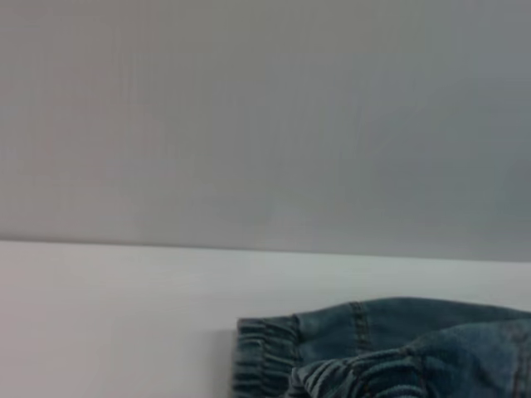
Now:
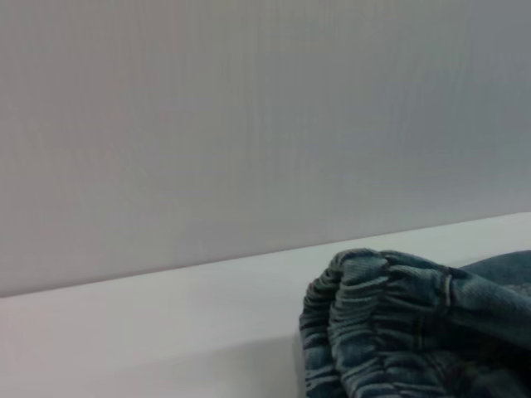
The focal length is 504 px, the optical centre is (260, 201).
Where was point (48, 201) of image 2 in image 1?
[118, 192]
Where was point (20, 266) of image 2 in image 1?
[82, 234]
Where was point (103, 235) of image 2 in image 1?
[149, 223]
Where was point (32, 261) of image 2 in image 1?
[92, 232]
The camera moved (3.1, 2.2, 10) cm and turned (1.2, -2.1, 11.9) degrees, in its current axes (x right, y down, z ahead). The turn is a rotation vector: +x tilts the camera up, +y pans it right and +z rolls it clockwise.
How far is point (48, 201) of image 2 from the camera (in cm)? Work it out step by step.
Match in image 1: (118, 192)
Lens distortion: small
With the camera's turn undone = (118, 192) rotated by (-1.2, 2.1, -11.9) degrees = (140, 230)
Disparity in x = 140 - 48 = 92 px
Pixels from centre = 140 - 260 = -120 px
Depth = (focal length × move right - pixels from centre × move ahead) / disparity = (504 × 3.1 - (-120) × 10) / 92 = (1562.4 - (-1200)) / 92 = 2762.4 / 92 = 30.0 cm
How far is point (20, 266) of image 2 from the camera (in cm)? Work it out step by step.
Match in image 1: (82, 234)
Lens distortion: small
With the camera's turn undone = (82, 234) rotated by (-1.2, 2.1, -11.9) degrees = (114, 278)
Disparity in x = 114 - 20 = 94 px
Pixels from centre = 114 - 260 = -146 px
Depth = (focal length × move right - pixels from centre × move ahead) / disparity = (504 × 3.1 - (-146) × 10) / 94 = (1562.4 - (-1460)) / 94 = 3022.4 / 94 = 32.2 cm
